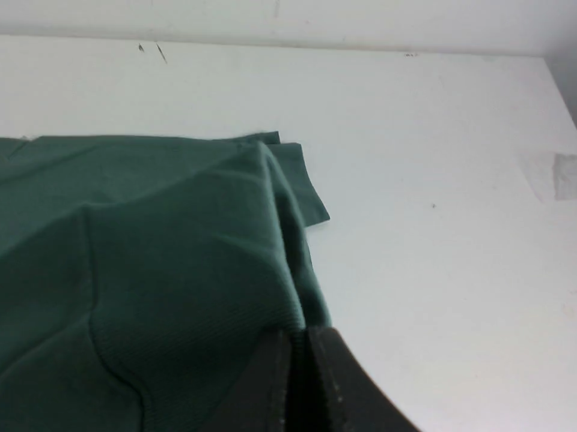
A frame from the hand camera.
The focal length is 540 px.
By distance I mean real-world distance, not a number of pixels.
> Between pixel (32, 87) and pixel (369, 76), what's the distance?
approximately 12.4 in
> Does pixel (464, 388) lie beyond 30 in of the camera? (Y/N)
N
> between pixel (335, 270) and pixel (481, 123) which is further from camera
pixel (481, 123)
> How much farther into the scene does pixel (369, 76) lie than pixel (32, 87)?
approximately 3.1 in
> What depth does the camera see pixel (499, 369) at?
approximately 16.6 in
